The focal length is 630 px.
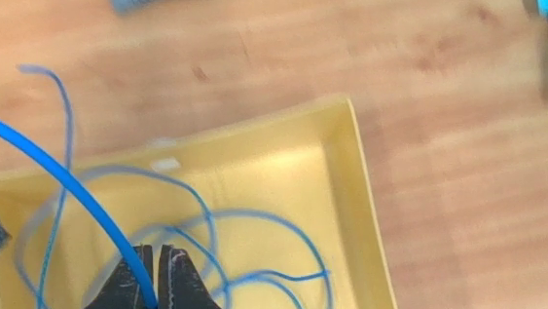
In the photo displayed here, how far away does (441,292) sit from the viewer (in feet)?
1.115

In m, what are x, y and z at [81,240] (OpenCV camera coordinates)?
(-0.108, 0.048, 0.338)

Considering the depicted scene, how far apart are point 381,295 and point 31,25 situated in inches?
10.08

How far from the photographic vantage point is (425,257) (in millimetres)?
345

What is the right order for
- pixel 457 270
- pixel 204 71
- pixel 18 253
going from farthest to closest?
1. pixel 204 71
2. pixel 457 270
3. pixel 18 253

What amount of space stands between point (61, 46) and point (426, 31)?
212 millimetres

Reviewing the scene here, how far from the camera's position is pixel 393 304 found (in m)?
0.279

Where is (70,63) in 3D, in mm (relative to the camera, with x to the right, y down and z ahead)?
(-122, -55, 367)

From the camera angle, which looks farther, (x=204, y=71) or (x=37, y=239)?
(x=204, y=71)

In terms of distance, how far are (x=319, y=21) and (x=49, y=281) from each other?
0.214 meters

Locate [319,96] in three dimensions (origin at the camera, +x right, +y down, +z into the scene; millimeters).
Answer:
(24, -32, 366)

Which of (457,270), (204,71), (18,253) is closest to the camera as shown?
(18,253)

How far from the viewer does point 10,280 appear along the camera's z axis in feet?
0.980

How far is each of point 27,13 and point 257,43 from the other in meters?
0.144

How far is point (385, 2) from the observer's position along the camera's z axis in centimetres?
38.3

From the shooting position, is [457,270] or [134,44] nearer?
[457,270]

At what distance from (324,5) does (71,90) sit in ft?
0.512

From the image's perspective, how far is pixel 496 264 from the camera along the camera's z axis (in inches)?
13.58

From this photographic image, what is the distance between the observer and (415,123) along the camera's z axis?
0.364 meters

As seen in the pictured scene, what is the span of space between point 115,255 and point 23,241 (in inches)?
2.00

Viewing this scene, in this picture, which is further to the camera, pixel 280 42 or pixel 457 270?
pixel 280 42

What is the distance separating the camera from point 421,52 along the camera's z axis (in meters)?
0.375

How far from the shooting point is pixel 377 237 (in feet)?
0.941
